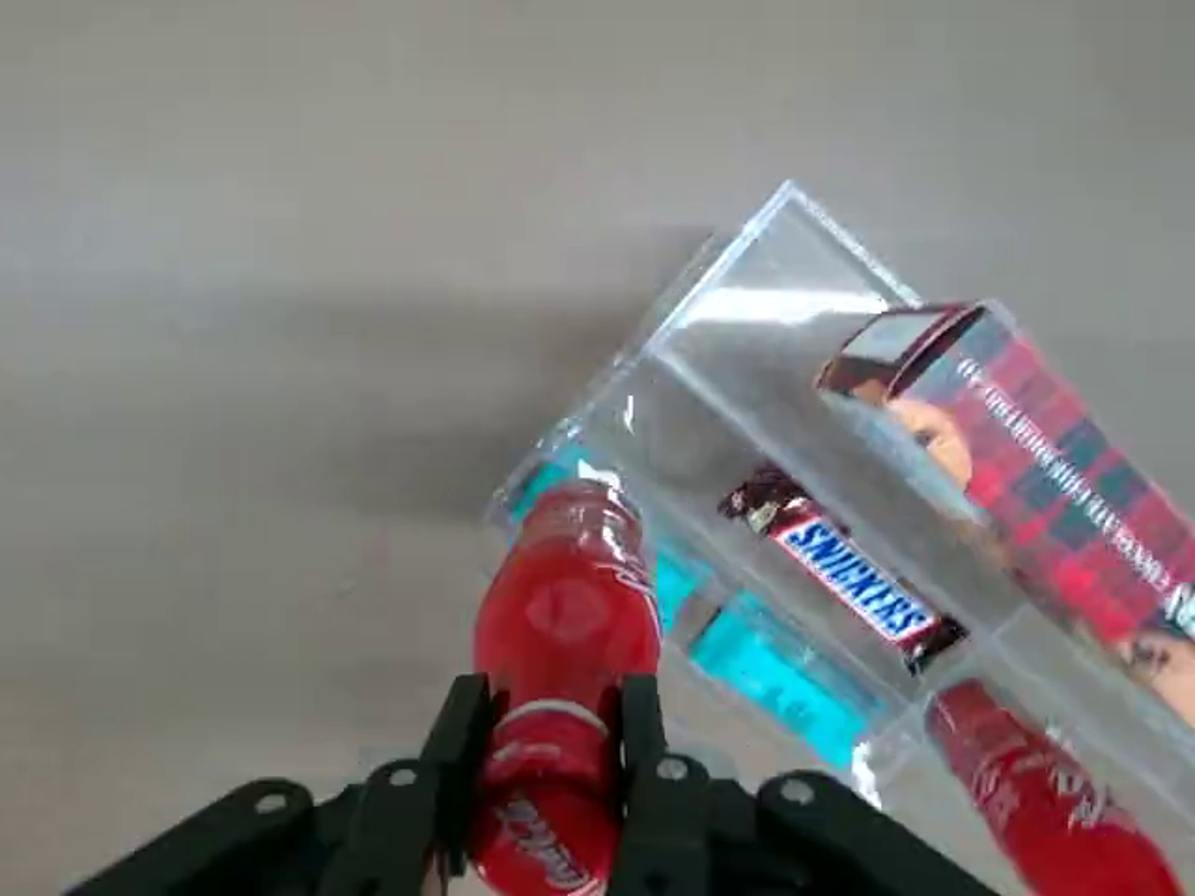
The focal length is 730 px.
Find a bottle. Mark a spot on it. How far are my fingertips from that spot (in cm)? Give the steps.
Where the fingertips would meet: pixel (560, 704), depth ≈ 15.6 cm
Bottle: pixel (1076, 844), depth ≈ 28.0 cm
Forward = object depth - fingertip depth = 28.0 - 15.6 = 12.4 cm
Right of the fingertips ≈ 19.5 cm
Down from the fingertips ≈ 9.9 cm
Straight-line distance = sqrt(forward^2 + right^2 + down^2) = sqrt(12.4^2 + 19.5^2 + 9.9^2) = 25.1 cm
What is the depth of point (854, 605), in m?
0.371
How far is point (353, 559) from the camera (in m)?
0.464
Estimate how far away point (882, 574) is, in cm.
36.3
